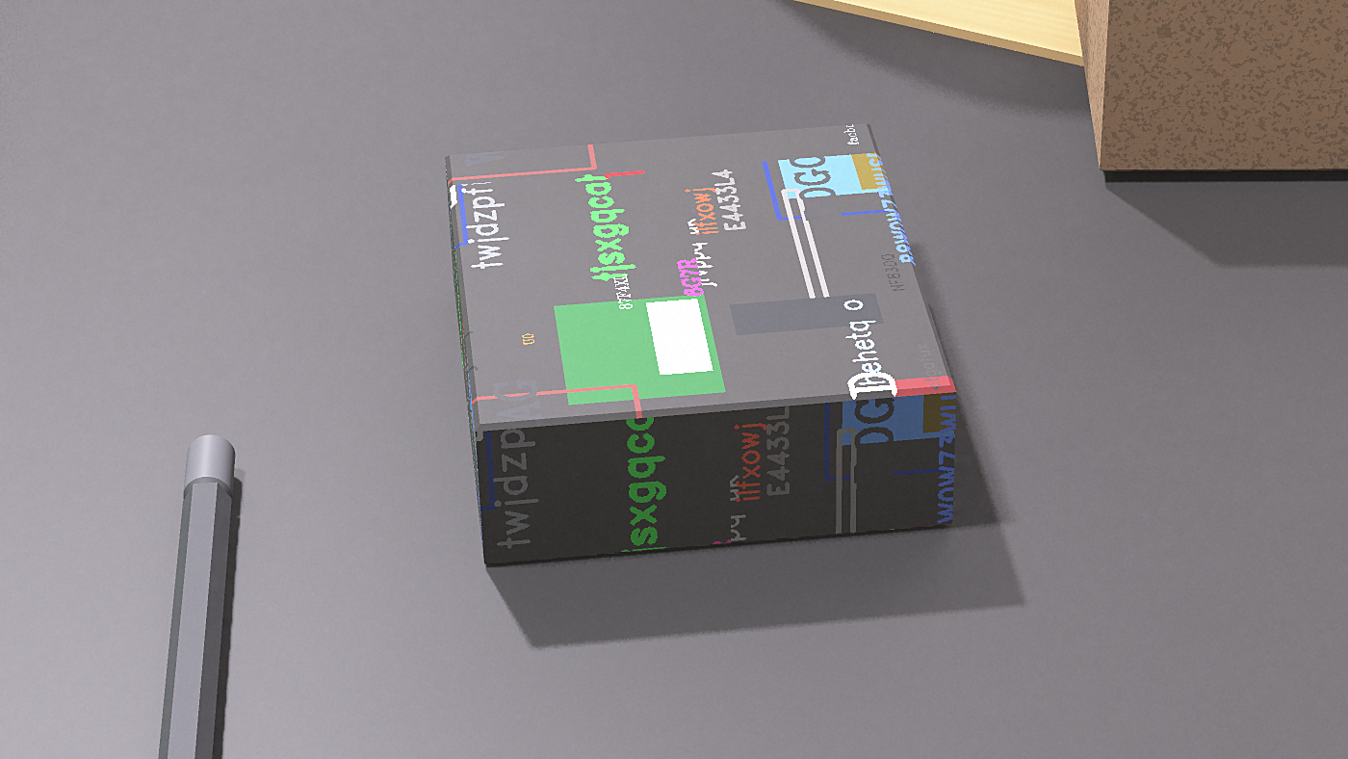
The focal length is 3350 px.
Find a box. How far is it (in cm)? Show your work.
Pixel: (694, 345)
Opposite edges: (462, 360), (932, 320)
Size in pixels = √((932 - 462)² + (360 - 320)²) = 472 px
True size ≈ 7.5 cm
Depth = focal length · true size / size in pixels = 3350 · 7.5 / 472 = 53.2 cm
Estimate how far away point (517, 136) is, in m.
0.637
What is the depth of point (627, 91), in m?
0.650
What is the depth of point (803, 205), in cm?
56.2
